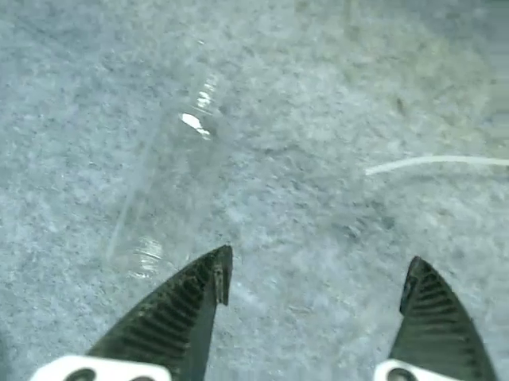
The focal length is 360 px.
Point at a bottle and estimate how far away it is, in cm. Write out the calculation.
Pixel: (169, 200)
Endpoints: (139, 277), (217, 74)
Span in the image = √((217 - 139)² + (277 - 74)²) = 217 px
True span ≈ 13.1 cm
Depth = focal length · true span / span in the image = 360 · 13.1 / 217 = 21.7 cm
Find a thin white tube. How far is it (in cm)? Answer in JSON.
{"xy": [387, 167], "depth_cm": 20.3}
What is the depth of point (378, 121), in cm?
20.4
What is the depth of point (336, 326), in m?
0.204
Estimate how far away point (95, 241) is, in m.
0.221
